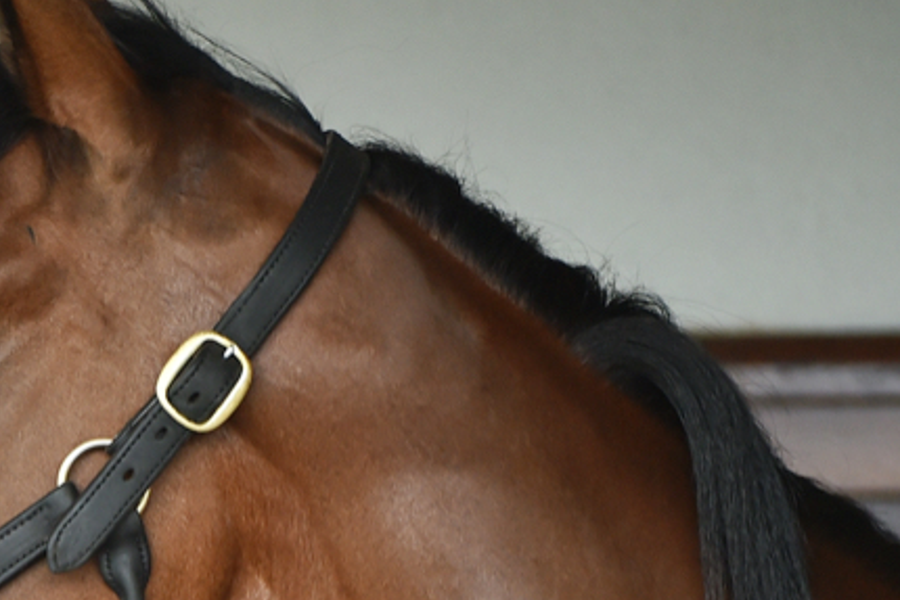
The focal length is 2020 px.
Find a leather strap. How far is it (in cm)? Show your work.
Position in the image: (216, 368)
Endpoints: (57, 569), (363, 155)
Size in the image = √((363 - 57)² + (569 - 155)²) = 515 px
Physical size ≈ 27.0 cm
Depth = focal length × physical size / size in the image = 2020 × 27.0 / 515 = 105.9 cm
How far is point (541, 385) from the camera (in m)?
1.107
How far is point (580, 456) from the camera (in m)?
1.098
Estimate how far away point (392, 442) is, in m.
1.076
